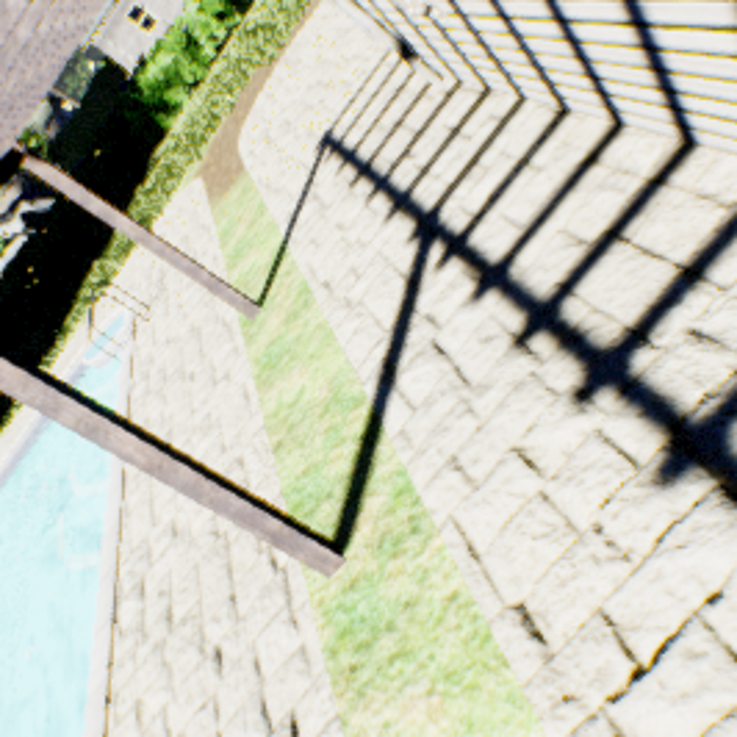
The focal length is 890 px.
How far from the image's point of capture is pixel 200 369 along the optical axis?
33.9 ft

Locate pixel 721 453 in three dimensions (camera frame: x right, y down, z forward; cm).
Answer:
(137, 33, 362)

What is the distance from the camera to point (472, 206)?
6.77 meters

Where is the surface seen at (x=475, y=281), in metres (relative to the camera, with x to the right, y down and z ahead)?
(0.69, -0.58, 6.07)

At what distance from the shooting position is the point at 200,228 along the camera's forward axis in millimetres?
15315

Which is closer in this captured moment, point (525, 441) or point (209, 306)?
point (525, 441)

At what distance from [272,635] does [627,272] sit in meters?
3.04

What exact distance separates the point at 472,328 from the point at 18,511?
17044mm

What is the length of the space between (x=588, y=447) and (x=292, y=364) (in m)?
4.15

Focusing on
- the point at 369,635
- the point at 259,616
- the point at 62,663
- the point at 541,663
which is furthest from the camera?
the point at 62,663

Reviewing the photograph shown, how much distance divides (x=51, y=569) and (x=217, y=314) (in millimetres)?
10688

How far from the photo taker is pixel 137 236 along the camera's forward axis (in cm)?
909

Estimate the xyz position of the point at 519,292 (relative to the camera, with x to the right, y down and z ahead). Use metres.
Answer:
(0.90, -0.46, 5.53)

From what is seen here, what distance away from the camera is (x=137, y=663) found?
7041 millimetres

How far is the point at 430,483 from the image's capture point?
16.8ft

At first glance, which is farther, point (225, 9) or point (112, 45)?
point (112, 45)

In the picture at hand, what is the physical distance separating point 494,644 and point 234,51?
83.1 feet

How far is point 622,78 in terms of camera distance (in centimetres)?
475

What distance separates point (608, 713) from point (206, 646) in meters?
3.60

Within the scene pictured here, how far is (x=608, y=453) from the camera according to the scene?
4.12m

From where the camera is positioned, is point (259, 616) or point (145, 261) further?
point (145, 261)

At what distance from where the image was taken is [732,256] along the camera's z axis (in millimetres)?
4208

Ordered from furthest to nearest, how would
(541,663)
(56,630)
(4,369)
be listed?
(56,630)
(4,369)
(541,663)
